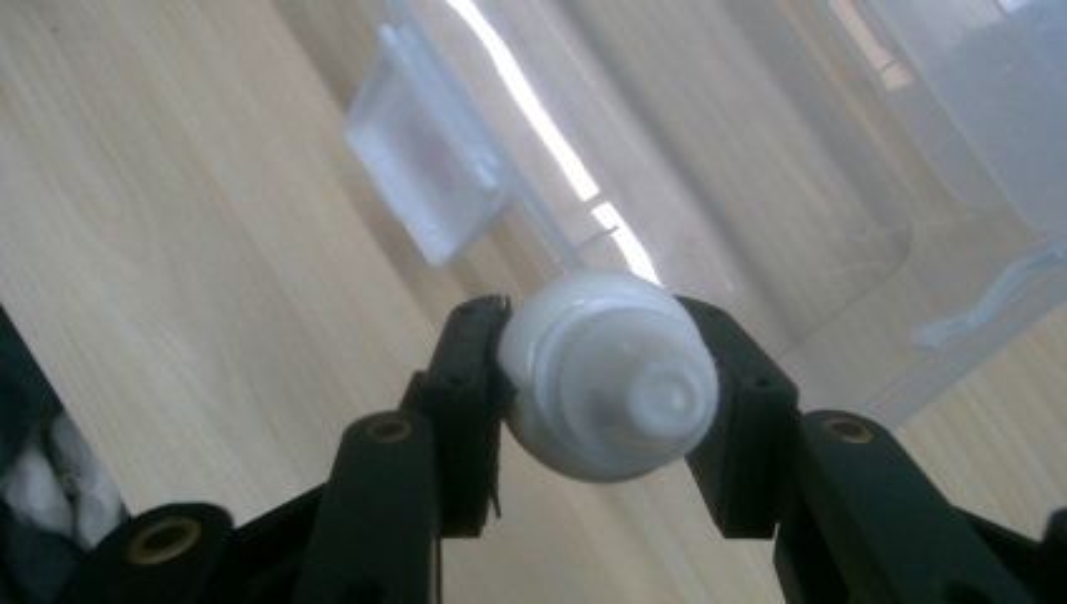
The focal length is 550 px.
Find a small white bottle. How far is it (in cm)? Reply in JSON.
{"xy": [605, 358], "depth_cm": 7.0}
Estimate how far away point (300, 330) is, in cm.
25.4
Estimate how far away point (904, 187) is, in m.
0.279
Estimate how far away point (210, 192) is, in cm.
25.6
